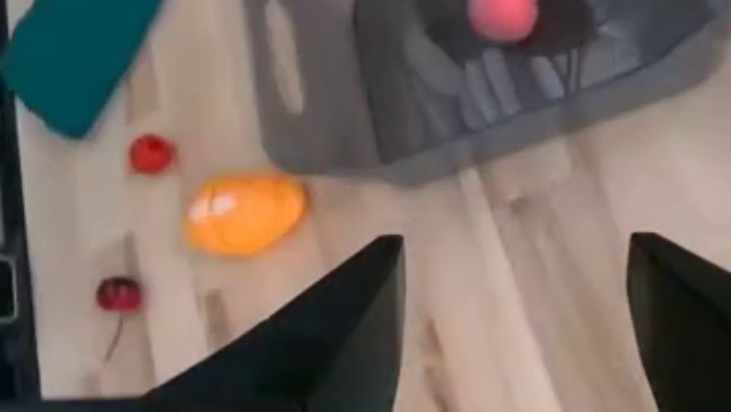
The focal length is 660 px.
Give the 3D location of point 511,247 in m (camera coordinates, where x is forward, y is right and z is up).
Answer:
(0.304, 0.068, -0.019)

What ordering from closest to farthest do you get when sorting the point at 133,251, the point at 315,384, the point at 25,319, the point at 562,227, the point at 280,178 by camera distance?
the point at 315,384, the point at 562,227, the point at 280,178, the point at 133,251, the point at 25,319

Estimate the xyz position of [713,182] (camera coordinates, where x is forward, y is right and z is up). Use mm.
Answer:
(260, 146, 9)

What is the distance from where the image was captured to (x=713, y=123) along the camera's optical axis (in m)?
0.26

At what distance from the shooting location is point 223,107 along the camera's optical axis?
16.13 inches

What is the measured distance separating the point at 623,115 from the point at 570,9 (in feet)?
0.20

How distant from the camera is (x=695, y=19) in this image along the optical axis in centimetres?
27.0

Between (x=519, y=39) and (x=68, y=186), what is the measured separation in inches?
12.66

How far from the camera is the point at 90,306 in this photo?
44.0cm

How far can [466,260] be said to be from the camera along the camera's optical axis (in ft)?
1.03

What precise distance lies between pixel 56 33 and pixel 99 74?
0.06 metres

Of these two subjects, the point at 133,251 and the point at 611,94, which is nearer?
the point at 611,94

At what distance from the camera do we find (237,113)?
0.40 m

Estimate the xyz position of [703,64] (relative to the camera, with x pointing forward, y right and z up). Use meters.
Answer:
(0.238, 0.131, 0.055)

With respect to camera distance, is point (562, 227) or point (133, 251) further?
point (133, 251)

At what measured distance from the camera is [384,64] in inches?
13.90

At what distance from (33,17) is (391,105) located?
0.31 metres

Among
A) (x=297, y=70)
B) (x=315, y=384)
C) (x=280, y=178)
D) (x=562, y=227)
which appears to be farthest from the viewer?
(x=280, y=178)

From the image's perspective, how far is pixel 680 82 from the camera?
0.25 meters

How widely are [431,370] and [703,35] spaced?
19.1 cm

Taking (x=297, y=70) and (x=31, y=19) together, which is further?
(x=31, y=19)

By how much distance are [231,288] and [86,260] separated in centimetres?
12.0

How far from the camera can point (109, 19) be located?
0.47 meters
